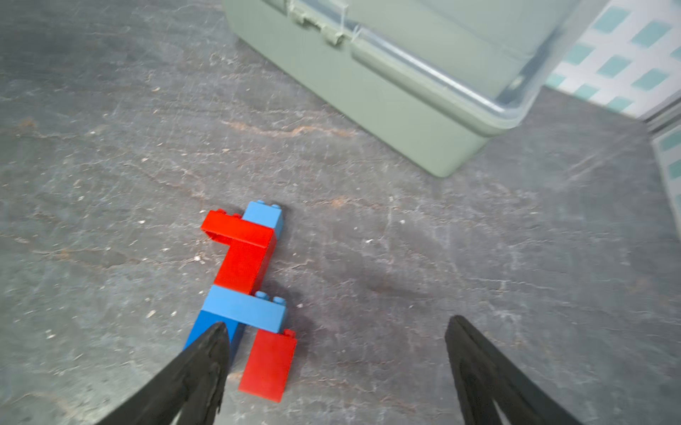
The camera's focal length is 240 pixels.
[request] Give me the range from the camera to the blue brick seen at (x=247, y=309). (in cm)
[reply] Roughly 19.3cm
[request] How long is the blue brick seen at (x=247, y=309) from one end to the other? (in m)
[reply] Roughly 0.065m
